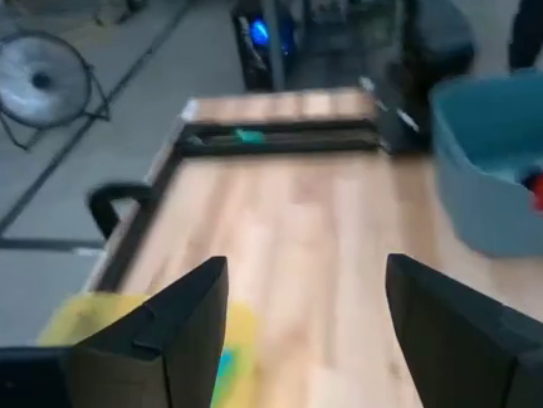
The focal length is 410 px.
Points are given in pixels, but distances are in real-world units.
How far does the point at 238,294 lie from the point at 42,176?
7.303ft

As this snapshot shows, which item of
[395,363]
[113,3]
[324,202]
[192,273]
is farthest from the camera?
[113,3]

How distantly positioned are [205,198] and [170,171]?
0.089m

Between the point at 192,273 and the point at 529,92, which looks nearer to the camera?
the point at 192,273

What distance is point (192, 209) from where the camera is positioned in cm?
55.9

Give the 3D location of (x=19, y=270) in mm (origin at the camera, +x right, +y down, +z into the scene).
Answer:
(-1069, 281, 1724)

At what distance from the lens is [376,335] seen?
379mm

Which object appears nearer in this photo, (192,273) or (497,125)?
(192,273)

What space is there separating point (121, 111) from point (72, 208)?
95.5cm

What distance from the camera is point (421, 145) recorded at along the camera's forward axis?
55.4cm

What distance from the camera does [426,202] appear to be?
1.625 ft

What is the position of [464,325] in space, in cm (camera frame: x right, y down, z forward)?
(3.4, 2.1, 7.1)

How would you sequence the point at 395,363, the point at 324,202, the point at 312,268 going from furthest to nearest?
the point at 324,202, the point at 312,268, the point at 395,363

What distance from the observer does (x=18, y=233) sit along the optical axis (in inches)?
75.65

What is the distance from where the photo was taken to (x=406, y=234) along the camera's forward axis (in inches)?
18.26

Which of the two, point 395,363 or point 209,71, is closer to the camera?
point 395,363

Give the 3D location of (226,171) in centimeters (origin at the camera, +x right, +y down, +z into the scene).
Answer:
(-6.7, -4.8, 61.2)

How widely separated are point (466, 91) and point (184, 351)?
1.563 ft

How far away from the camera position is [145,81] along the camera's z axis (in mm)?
3010

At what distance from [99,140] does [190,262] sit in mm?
2243

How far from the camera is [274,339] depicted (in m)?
0.394

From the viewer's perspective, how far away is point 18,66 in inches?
93.31

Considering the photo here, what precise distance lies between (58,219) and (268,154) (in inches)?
65.67
